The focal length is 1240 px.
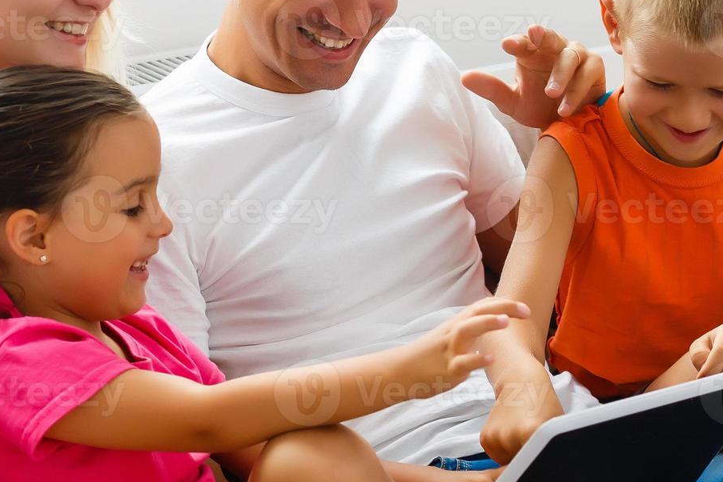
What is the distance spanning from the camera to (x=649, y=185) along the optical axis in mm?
1493

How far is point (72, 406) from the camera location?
1.08 m

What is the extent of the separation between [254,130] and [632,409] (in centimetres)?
62

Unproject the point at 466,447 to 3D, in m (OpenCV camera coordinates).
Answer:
(0.12, 0.23, 1.41)

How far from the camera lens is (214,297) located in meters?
1.50

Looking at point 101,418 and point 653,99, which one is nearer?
point 101,418

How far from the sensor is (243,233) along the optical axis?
1.49 metres

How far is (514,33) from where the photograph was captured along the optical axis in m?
2.49

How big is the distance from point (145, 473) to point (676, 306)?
26.7 inches

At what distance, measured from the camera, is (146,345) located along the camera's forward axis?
131 cm

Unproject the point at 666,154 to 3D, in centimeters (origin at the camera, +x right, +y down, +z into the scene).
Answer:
(37, -10, 150)

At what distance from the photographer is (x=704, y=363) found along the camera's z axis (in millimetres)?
1275

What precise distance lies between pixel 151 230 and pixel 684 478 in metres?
0.61

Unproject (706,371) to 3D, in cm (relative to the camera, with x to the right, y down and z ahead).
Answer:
(35, 13, 127)

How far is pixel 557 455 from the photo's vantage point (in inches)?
43.7

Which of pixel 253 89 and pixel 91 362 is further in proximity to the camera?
pixel 253 89

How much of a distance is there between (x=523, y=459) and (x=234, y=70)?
2.28ft

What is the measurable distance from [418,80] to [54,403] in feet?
2.44

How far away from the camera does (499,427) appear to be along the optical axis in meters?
1.24

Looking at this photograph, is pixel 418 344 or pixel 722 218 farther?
pixel 722 218

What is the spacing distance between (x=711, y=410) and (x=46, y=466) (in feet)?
2.04
